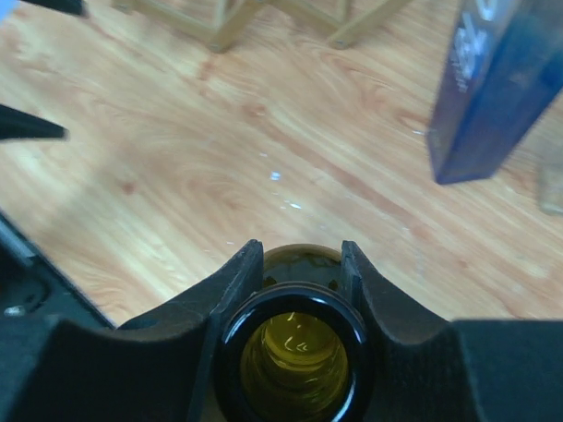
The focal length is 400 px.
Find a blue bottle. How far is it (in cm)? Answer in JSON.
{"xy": [533, 25], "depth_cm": 18.3}
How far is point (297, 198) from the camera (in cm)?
42.1
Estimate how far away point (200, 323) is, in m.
0.073
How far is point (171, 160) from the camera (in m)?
0.456
